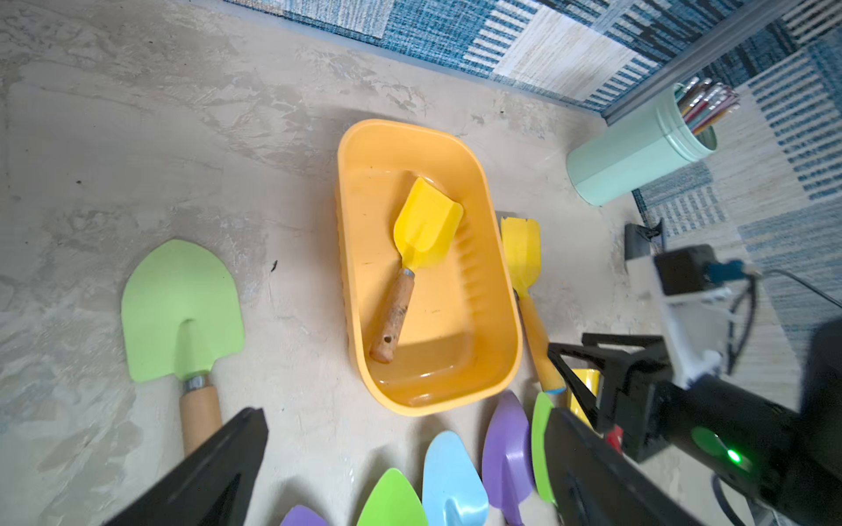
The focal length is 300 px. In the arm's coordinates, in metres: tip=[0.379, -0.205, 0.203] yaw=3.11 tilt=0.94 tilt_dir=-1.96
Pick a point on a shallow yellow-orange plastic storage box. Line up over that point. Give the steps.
Shallow yellow-orange plastic storage box: pixel (457, 355)
Where the gripper would land: (311, 398)
Gap right in the image ~ 0.146 m
Gap up in the image ~ 0.038 m
Image right, in the arm's axes = (cos(yaw), sin(yaw)) = (cos(3.11), sin(3.11)) = (-1.000, 0.032)
Image up, in the arm's axes = (-sin(yaw), cos(yaw)) = (-0.032, -1.000)
Move = gap right * image right + gap up * image up = 0.146 * (-1.000, 0.032) + 0.038 * (-0.032, -1.000) = (-0.147, -0.033) m
Goal = tip + move = (0.379, -0.205) + (-0.147, -0.033) = (0.232, -0.238) m
Length of the move = sqrt((-0.147)**2 + (-0.033)**2) = 0.151 m
Lined up to begin with (within 0.02 m)? 0.151 >= 0.02, so no
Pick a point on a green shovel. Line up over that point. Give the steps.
Green shovel: pixel (180, 311)
Where the gripper would land: (311, 398)
Gap right in the image ~ -0.105 m
Gap up in the image ~ 0.059 m
Image right, in the arm's axes = (cos(yaw), sin(yaw)) = (cos(3.11), sin(3.11)) = (-1.000, 0.032)
Image up, in the arm's axes = (-sin(yaw), cos(yaw)) = (-0.032, -1.000)
Move = gap right * image right + gap up * image up = -0.105 * (-1.000, 0.032) + 0.059 * (-0.032, -1.000) = (0.103, -0.062) m
Goal = tip + move = (0.379, -0.205) + (0.103, -0.062) = (0.482, -0.267) m
Length of the move = sqrt(0.103**2 + (-0.062)**2) = 0.120 m
Lined up to begin with (within 0.02 m)? 0.120 >= 0.02, so no
